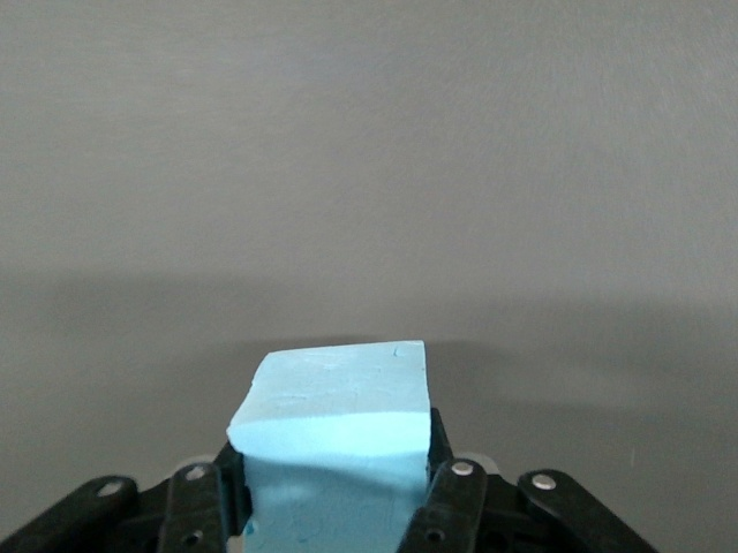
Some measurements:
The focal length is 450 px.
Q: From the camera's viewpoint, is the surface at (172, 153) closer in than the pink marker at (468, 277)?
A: pink marker not found
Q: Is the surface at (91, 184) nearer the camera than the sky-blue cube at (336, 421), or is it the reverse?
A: the sky-blue cube at (336, 421)
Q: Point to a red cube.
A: no red cube visible
